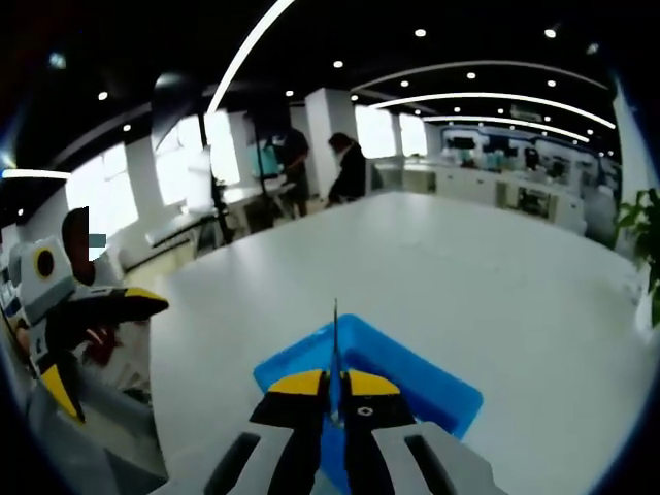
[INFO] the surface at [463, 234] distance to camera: 51.9 centimeters
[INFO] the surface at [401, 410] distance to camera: 6.3 centimeters
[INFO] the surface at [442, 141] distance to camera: 469.4 centimeters
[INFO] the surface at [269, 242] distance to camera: 63.3 centimeters
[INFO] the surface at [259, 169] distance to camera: 165.8 centimeters
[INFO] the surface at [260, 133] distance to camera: 147.6 centimeters
